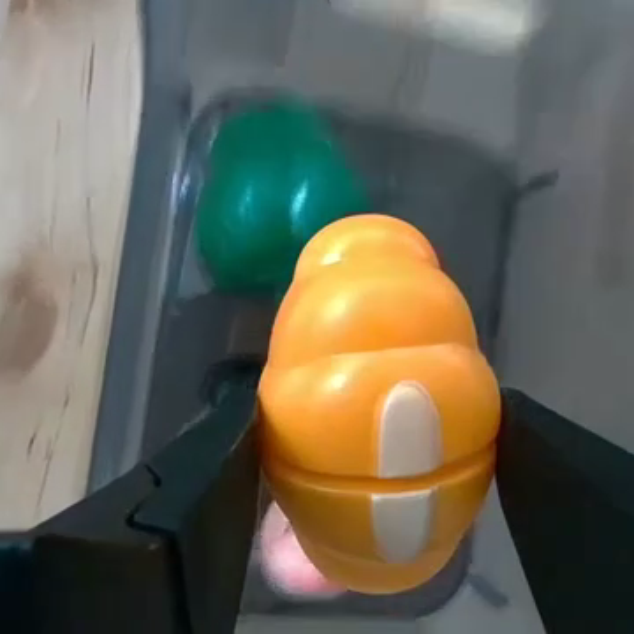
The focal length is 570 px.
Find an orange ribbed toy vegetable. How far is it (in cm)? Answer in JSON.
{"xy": [379, 390], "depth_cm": 8.8}
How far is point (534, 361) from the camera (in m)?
0.22
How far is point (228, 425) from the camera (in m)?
0.09
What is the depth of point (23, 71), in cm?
18.4
